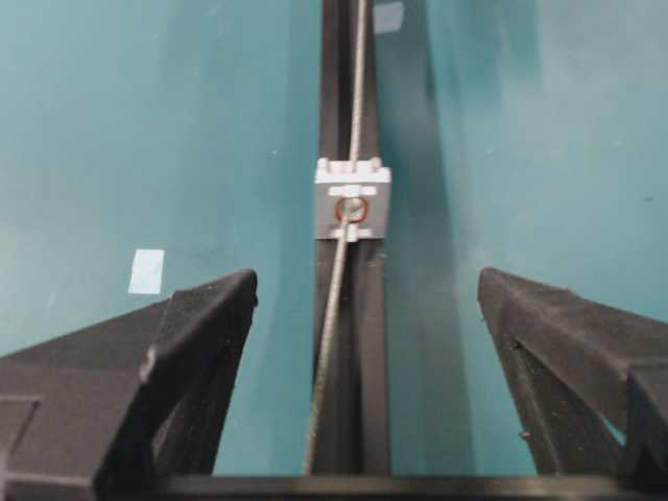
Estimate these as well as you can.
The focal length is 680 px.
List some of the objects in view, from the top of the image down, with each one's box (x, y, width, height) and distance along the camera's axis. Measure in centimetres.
gray rope: [304, 0, 62, 475]; 18.2 cm
white tape piece: [128, 249, 37, 45]; 23.4 cm

